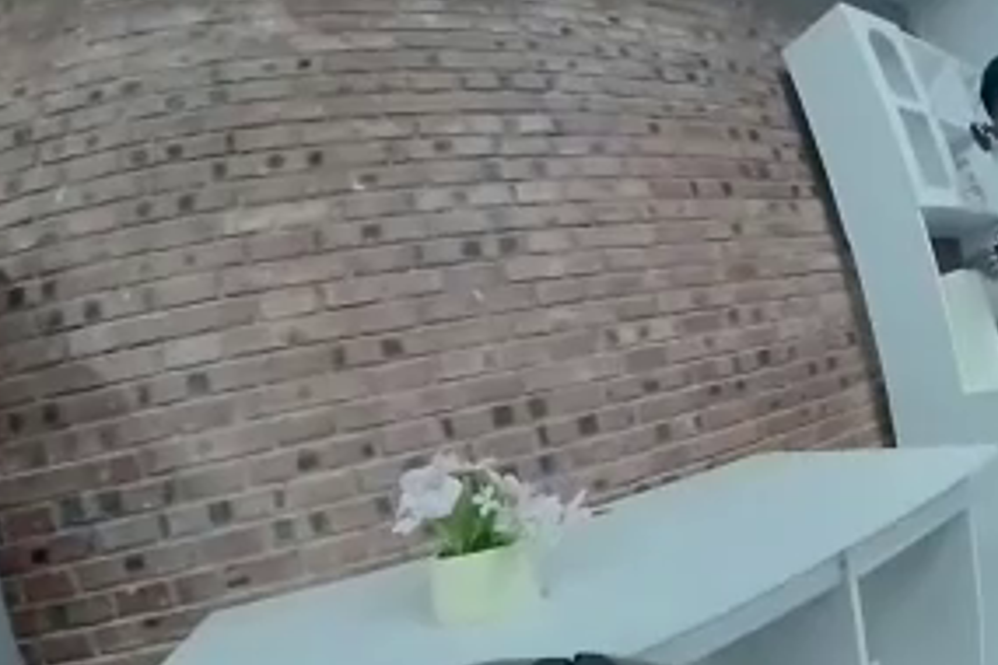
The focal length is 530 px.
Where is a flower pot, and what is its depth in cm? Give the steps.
Location: (470, 589)
Opposite edges: (433, 595), (537, 576)
Size in the image = sqrt((537 - 433)**2 + (595 - 576)**2) = 106 px
Real size ~ 11.5 cm
Distance from the camera = focal length * real size / size in the image = 530 * 11.5 / 106 = 57.5 cm
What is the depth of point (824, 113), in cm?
134.0
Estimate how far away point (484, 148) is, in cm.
107.4
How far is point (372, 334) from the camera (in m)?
0.95
